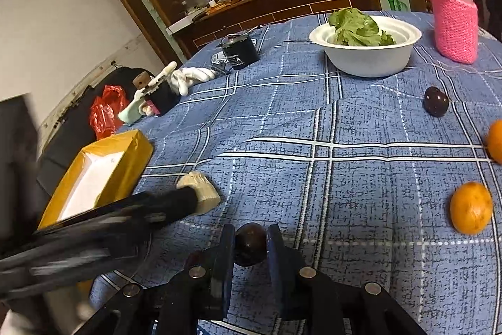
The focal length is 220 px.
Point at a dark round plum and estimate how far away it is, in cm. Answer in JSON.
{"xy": [250, 250], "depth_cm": 11.4}
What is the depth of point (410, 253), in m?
0.098
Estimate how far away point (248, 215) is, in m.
0.167
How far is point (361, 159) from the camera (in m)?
0.155
